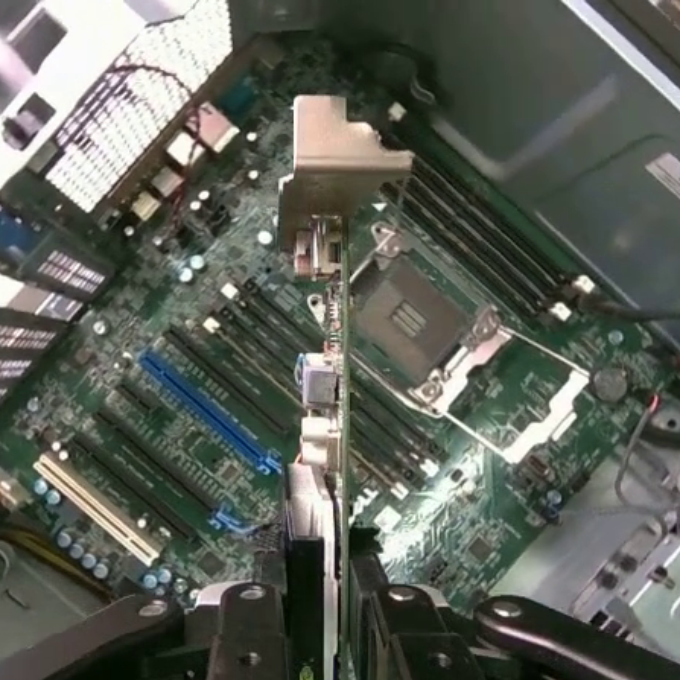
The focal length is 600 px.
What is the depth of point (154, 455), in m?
0.337
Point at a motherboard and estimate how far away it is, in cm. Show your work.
Position in the image: (148, 441)
Edges: (109, 219), (509, 565)
Apparent size = sqrt((509 - 109)**2 + (565 - 219)**2) = 529 px
Physical size ~ 30.2 cm
Depth = focal length * physical size / apparent size = 600 * 30.2 / 529 = 34.3 cm
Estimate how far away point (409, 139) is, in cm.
34.3
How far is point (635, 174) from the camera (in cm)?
25.9
